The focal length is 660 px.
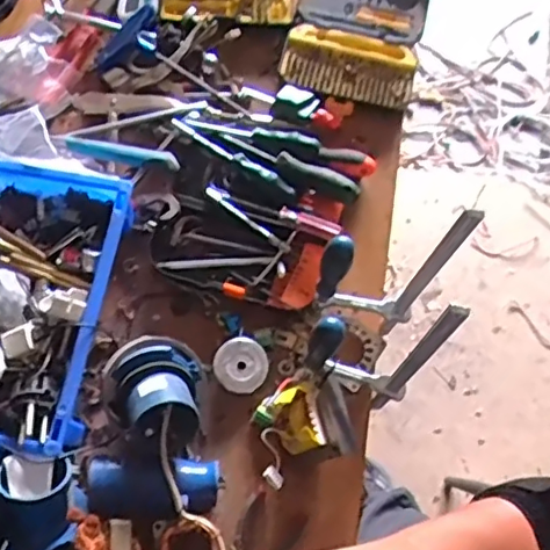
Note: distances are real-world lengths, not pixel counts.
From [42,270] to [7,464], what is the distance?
0.212m

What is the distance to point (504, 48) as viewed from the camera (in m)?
1.793

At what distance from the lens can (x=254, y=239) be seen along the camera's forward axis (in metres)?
0.826

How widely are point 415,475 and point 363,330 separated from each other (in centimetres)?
75.6

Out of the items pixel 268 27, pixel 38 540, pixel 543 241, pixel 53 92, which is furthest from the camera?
pixel 543 241

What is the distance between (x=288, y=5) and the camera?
952 mm

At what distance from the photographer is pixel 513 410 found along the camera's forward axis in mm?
1531

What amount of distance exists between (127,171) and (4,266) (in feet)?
0.672

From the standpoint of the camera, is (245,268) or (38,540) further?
(245,268)

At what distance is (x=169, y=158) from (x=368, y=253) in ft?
0.910

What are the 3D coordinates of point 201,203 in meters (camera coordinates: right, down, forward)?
(-0.094, -0.091, 0.840)

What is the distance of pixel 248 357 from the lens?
0.775 metres

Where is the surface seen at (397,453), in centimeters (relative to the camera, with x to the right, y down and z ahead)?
(27.0, 39.2, 145.2)

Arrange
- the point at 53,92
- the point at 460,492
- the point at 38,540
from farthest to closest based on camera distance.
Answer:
1. the point at 460,492
2. the point at 53,92
3. the point at 38,540

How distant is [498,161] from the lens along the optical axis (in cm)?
176.7

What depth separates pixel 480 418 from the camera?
1.502 meters

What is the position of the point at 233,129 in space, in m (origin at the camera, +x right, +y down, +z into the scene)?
(-0.054, -0.190, 0.857)

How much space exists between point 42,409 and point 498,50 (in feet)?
5.341

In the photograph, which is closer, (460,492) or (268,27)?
(268,27)

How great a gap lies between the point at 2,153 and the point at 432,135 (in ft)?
4.304

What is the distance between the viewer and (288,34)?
94.5 centimetres

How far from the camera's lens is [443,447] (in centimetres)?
145.1

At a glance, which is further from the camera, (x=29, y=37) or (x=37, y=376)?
(x=29, y=37)
